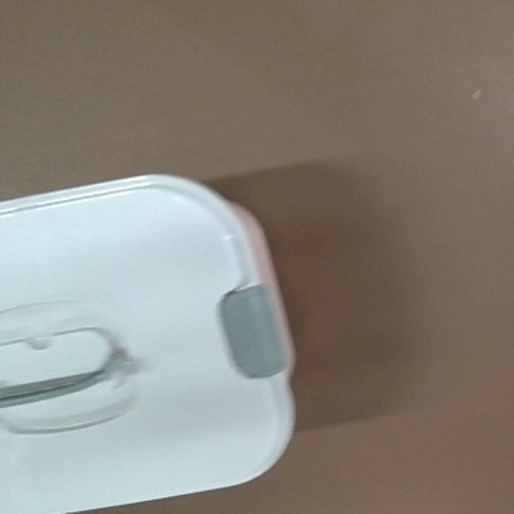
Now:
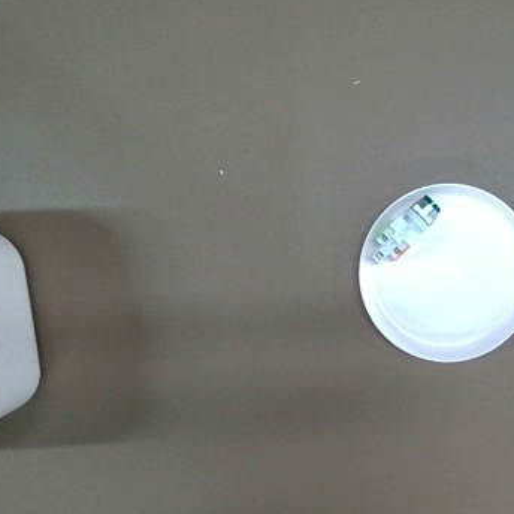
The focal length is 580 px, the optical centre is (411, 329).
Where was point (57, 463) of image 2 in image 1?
[315, 444]
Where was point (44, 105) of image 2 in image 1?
[262, 39]
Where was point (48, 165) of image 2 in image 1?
[274, 112]
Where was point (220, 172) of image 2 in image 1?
[478, 93]
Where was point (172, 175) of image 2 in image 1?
[421, 104]
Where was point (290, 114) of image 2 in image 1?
out of view
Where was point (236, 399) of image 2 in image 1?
[508, 354]
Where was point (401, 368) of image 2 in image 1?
out of view
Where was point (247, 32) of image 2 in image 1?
out of view
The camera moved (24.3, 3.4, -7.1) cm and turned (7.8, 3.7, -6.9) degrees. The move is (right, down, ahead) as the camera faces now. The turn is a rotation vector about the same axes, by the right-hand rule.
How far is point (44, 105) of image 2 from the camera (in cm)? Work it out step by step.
In image 1: (262, 39)
Lens distortion: too large to triangulate
Depth by eye ≈ 58.8 cm
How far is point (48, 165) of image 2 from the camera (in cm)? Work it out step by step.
In image 1: (274, 112)
Lens distortion: small
Without the rotation = (274, 112) rotated by (-7.8, -3.7, 6.9) degrees = (262, 179)
Shift in x = 262 - 48 = 214 px
Pixels from centre = 262 - 411 = -149 px
Depth = (focal length × move right - pixels from centre × move ahead) / shift = (580 × 24.3 - (-149) × (-7.1)) / 214 = (14094 - 1057.9) / 214 = 13036.1 / 214 = 60.9 cm
